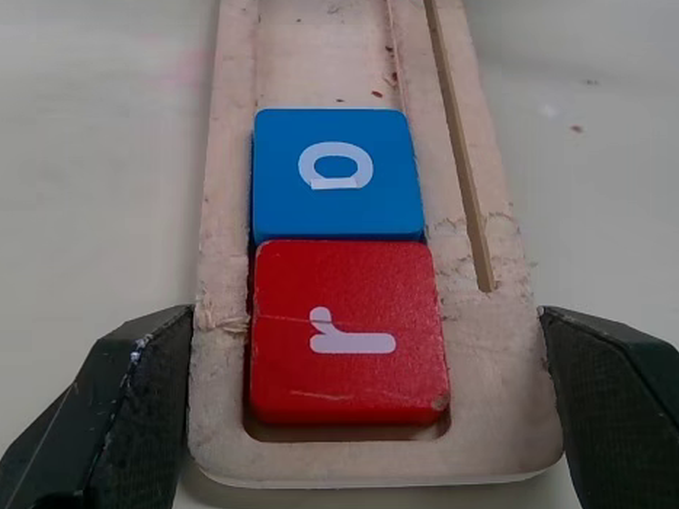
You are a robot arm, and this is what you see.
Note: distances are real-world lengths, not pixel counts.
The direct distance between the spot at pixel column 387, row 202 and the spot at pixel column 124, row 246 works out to 0.054 metres.
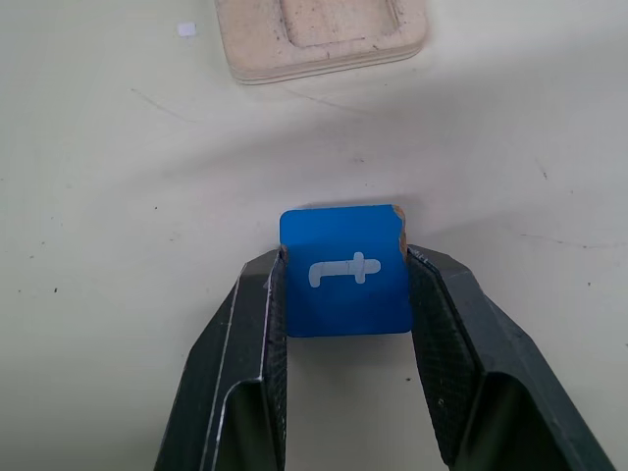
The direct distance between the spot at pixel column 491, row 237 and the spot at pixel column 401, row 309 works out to 0.040 metres.
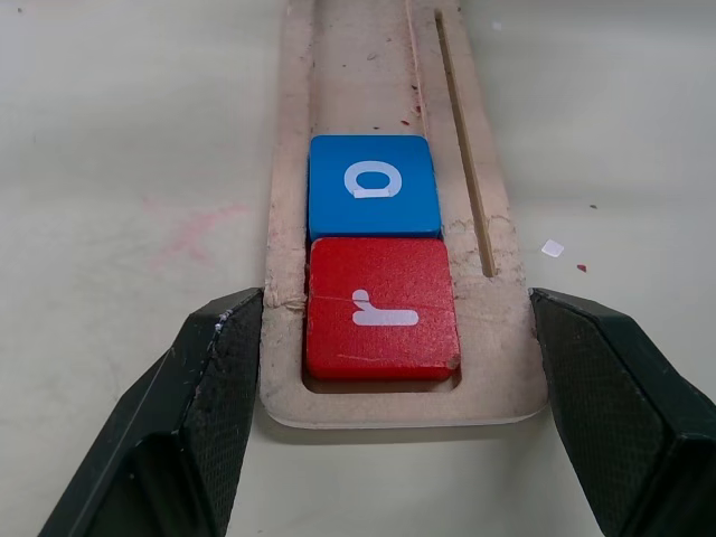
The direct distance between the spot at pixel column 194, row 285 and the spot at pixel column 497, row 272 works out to 0.074 metres.
